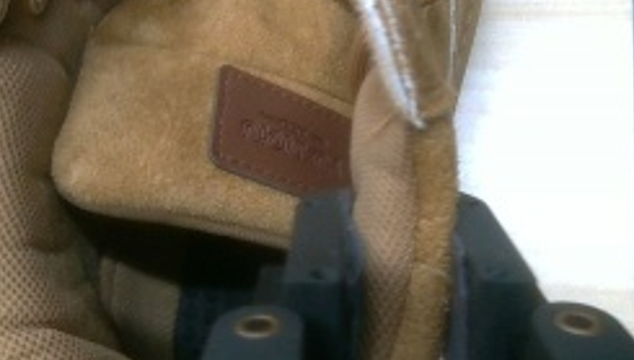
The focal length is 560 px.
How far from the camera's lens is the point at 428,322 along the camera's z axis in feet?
0.278

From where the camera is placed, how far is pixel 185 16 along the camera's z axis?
144 mm

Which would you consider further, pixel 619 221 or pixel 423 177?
pixel 619 221

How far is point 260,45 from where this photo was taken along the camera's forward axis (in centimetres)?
15.1

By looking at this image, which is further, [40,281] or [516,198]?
[516,198]

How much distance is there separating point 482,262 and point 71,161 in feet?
0.230

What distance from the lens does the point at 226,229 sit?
0.116 metres

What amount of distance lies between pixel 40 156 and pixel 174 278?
54mm

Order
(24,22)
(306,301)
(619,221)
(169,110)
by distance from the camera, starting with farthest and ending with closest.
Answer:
(619,221)
(169,110)
(24,22)
(306,301)

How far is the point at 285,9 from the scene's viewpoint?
162 millimetres

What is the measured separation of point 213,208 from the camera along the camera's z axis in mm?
112

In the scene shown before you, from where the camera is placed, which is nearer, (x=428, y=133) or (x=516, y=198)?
(x=428, y=133)

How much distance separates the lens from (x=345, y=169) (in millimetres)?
153

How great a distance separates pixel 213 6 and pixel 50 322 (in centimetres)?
9.1

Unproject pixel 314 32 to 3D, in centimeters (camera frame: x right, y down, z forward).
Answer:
(-0.1, -4.3, 16.4)

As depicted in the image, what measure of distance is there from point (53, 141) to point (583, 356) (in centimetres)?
9.2

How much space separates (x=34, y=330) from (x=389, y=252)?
57 millimetres

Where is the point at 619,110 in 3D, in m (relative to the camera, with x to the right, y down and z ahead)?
(0.117, -0.027, 0.214)

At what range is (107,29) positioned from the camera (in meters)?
0.130

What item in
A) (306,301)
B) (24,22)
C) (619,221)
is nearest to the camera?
(306,301)

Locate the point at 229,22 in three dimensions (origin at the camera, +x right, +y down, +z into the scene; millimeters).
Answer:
(-23, -41, 148)

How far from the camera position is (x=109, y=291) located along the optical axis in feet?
0.414

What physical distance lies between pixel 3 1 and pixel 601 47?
0.207 m
